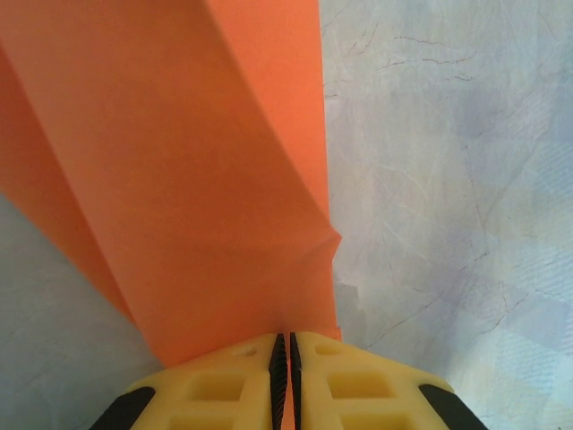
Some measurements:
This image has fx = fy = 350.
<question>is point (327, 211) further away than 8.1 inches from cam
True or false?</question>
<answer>false</answer>
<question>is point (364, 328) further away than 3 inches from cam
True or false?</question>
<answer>true</answer>
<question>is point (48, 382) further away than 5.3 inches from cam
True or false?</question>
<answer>false</answer>
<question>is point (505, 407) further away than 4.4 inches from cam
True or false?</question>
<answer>true</answer>
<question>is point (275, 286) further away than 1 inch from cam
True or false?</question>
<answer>true</answer>
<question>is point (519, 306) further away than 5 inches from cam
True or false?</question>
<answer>true</answer>
